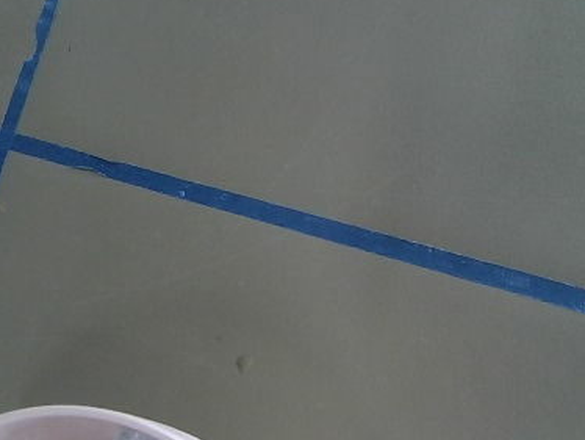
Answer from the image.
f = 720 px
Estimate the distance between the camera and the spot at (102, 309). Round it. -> roughly 37 centimetres
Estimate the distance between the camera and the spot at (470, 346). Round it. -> roughly 32 centimetres
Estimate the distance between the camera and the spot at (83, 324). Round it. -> roughly 37 centimetres
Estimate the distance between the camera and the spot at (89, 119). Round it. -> roughly 39 centimetres
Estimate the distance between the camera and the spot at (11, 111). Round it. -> roughly 41 centimetres
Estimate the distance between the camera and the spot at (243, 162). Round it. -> roughly 36 centimetres
